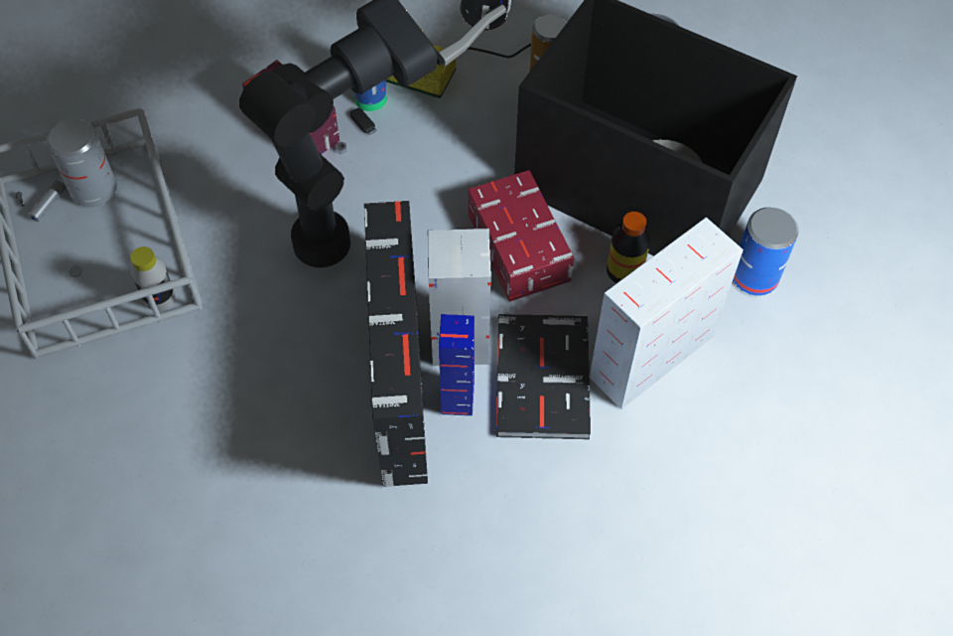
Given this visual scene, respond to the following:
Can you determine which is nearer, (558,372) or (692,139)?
(558,372)

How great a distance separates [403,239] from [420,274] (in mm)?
206

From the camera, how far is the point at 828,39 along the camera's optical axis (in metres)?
1.91

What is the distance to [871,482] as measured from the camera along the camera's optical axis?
1524mm

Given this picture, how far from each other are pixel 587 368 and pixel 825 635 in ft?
1.43

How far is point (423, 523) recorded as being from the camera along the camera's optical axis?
149.4cm

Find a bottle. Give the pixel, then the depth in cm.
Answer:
[151, 276], 158.4 cm

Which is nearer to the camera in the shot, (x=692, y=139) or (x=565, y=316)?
(x=565, y=316)

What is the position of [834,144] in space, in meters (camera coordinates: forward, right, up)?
(1.798, 0.527, 0.255)

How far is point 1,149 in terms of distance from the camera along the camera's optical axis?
169.3cm

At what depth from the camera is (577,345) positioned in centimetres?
160.4

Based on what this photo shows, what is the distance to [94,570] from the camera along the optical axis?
1.46m

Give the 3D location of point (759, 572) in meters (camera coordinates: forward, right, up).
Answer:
(1.463, 0.340, -0.305)

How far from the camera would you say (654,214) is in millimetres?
1620

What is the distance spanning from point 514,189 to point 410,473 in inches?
17.04

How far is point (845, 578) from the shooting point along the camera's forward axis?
1460 mm

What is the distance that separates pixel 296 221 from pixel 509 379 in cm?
37.5
